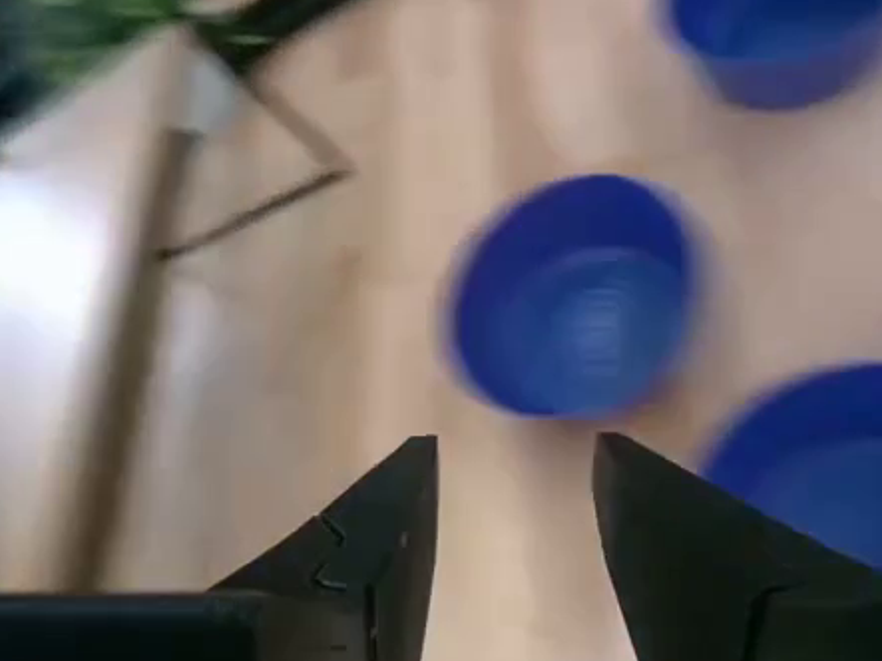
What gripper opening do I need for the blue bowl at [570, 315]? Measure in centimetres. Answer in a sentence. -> The width across the blue bowl at [570, 315] works out to 11.2 cm.
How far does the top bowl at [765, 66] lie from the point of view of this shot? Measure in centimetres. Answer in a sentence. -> From the viewpoint of this photo, the top bowl at [765, 66] is 27.8 cm away.
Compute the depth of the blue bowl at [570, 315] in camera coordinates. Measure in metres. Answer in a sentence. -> In this image, the depth of the blue bowl at [570, 315] is roughly 0.331 m.
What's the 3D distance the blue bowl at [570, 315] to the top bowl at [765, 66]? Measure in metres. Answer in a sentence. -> The distance from the blue bowl at [570, 315] to the top bowl at [765, 66] is 0.141 m.
